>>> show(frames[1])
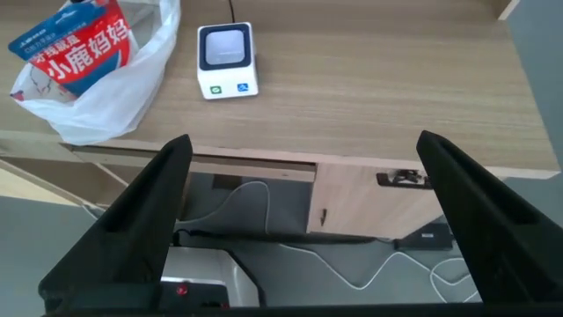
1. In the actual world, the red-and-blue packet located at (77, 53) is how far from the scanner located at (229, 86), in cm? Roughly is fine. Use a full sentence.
Measured point to point, the red-and-blue packet located at (77, 53) and the scanner located at (229, 86) are 22 cm apart.
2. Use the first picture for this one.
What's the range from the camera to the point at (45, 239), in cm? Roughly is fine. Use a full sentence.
The photo places the point at (45, 239) at a depth of 107 cm.
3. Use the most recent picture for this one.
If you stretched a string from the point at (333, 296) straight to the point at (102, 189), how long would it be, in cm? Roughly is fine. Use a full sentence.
The point at (333, 296) and the point at (102, 189) are 92 cm apart.
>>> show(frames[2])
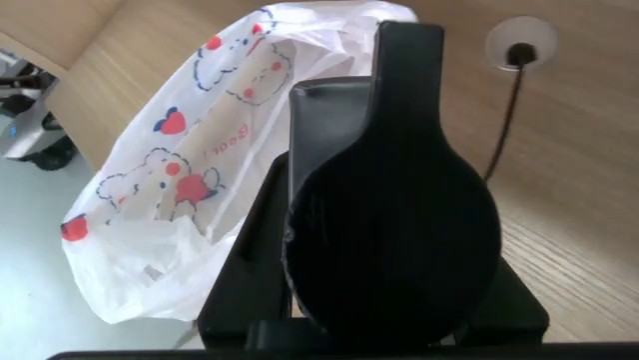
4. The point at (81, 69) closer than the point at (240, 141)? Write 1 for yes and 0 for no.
0
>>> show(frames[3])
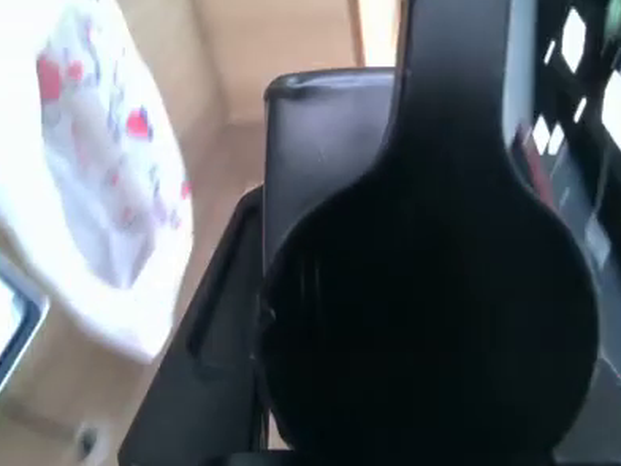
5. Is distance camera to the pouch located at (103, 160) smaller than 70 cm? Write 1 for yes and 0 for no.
1
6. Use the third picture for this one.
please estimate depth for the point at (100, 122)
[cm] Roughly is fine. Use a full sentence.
The distance from the camera to the point at (100, 122) is 51 cm.
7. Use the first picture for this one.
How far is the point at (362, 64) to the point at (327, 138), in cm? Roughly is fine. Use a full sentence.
The real-world distance between the point at (362, 64) and the point at (327, 138) is approximately 17 cm.
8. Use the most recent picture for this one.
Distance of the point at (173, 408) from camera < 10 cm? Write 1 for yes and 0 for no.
1
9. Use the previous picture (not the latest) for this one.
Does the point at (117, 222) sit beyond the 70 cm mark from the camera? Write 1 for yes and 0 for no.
0
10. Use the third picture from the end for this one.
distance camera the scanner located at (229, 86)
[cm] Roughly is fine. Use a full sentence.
Looking through the camera, the scanner located at (229, 86) is about 46 cm away.
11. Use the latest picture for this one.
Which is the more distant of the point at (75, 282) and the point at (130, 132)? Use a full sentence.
Checking the point at (75, 282) against the point at (130, 132), the farther from the camera turns out to be the point at (130, 132).
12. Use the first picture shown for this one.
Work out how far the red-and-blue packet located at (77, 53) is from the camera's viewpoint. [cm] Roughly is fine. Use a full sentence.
The range from the camera to the red-and-blue packet located at (77, 53) is 40 cm.
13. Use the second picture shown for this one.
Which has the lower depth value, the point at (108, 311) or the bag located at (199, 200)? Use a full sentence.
In the depth comparison of the point at (108, 311) and the bag located at (199, 200), the closer one is the point at (108, 311).
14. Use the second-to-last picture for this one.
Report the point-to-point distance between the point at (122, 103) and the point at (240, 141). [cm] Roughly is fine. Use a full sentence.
From the point at (122, 103) to the point at (240, 141) it is 21 cm.
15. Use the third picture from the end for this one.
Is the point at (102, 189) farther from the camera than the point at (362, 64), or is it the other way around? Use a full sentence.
Of the pair the point at (102, 189) and the point at (362, 64), the one farther out is the point at (102, 189).
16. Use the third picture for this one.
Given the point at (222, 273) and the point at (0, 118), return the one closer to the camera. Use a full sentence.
Looking at the point at (222, 273) and the point at (0, 118), what sits nearer the lens is the point at (222, 273).
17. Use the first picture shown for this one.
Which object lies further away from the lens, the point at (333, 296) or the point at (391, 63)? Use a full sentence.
Comparing the point at (391, 63) and the point at (333, 296), the more distant object is the point at (333, 296).
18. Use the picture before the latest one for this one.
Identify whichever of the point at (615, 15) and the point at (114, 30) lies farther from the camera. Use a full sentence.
For the point at (615, 15) versus the point at (114, 30), the deeper object is the point at (114, 30).
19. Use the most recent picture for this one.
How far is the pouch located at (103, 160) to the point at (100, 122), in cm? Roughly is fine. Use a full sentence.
In the real scene, the pouch located at (103, 160) and the point at (100, 122) are separated by 4 cm, point to point.
